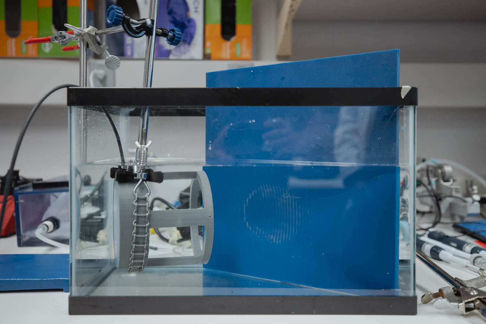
Operator: How far is the red-handled clamp located at (55, 38) to the black cable located at (115, 135) in millimeters? Tell me briefly.
Robot: That's roughly 143 mm.
Operator: Give your best guess for how wide the black cable located at (115, 135) is. I need it in millimeters. Tell me briefly.
Robot: Around 4 mm, I'd say.
